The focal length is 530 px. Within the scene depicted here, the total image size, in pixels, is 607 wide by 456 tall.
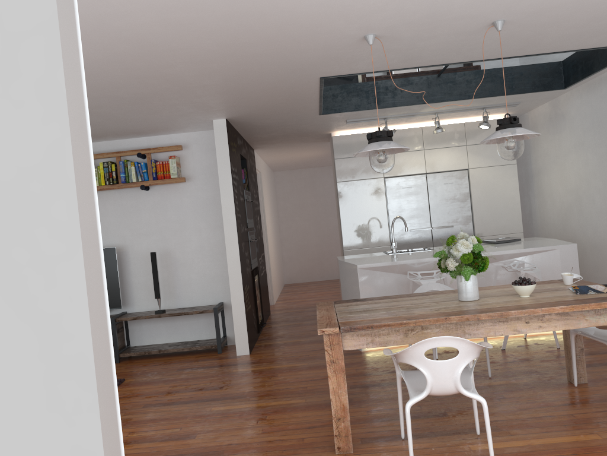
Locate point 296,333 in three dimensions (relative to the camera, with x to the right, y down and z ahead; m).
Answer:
(-0.08, 1.28, 6.38)

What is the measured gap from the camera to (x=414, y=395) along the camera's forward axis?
109 inches

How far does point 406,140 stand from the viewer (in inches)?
276

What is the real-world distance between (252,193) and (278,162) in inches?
114

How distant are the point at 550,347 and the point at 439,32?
9.75ft

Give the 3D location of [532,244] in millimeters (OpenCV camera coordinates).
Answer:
(2298, 170, 5286)

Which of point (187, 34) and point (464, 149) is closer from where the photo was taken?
point (187, 34)

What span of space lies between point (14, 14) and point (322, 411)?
3.22 meters

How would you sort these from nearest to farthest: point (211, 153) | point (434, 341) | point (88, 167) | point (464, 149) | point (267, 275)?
point (88, 167) < point (434, 341) < point (211, 153) < point (464, 149) < point (267, 275)

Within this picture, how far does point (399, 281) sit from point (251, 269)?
1933 millimetres

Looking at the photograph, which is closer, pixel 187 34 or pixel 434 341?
pixel 434 341

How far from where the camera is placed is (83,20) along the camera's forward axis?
2.75 metres

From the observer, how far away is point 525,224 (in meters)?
7.54

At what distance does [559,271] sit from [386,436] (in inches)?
113

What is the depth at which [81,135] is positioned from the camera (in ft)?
3.83

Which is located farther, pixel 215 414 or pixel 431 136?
pixel 431 136

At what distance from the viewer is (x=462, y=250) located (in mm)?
3305

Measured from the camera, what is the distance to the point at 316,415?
3.64m

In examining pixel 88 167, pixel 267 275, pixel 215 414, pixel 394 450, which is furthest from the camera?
pixel 267 275

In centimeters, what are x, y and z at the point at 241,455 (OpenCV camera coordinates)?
(-37, 135, 313)

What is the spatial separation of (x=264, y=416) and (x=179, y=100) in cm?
272

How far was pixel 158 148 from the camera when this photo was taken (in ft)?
19.6

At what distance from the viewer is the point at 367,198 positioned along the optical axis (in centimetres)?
703
